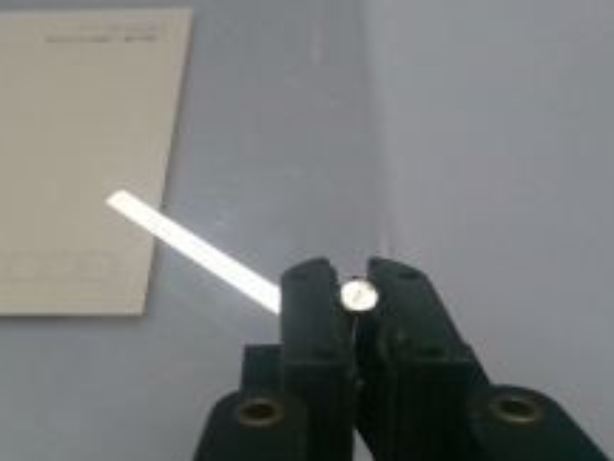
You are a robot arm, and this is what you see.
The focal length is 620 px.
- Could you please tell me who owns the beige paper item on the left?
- I'm afraid I can't tell who owns it from the photo.
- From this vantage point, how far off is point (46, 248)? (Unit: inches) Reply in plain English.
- The distance between the camera and point (46, 248) comes out to 7.0 in.
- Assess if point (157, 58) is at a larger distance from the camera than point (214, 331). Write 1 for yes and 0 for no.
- 1
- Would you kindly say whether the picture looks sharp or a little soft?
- A little soft and blurry.
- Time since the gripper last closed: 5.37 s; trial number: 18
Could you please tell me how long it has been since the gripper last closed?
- 5.37 s
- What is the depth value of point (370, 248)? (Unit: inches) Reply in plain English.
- The camera sees point (370, 248) at a depth of 7.0 in.
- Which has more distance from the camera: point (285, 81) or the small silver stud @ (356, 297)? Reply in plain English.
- Comparing how far the small silver stud @ (356, 297) and point (285, 81) are from the camera, the farther is point (285, 81).
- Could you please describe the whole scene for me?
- Black gripper fingers reach in from the bottom over a plain grey surface, with a small, shiny round object between their tips. A beige piece of paper or envelope with a row of printed boxes lies at the left, and a bright white strip runs diagonally from it towards the fingers.
